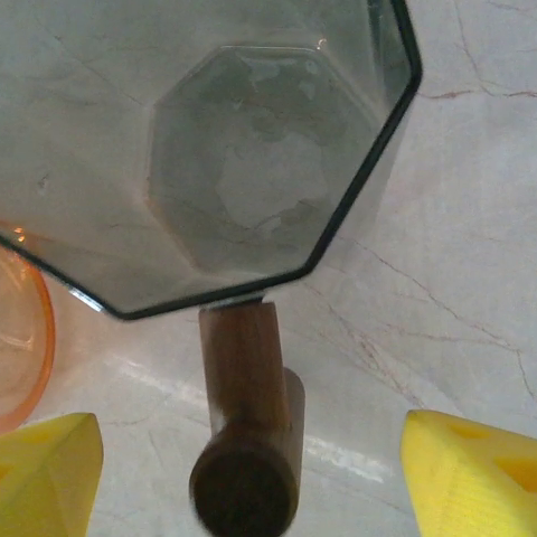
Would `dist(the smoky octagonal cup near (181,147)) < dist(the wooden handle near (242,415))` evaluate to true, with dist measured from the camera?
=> no
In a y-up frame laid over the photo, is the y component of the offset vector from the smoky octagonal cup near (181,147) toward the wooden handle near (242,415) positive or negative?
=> negative
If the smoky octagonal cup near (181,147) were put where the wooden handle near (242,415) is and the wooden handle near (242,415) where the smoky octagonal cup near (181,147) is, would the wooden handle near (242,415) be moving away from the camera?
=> yes
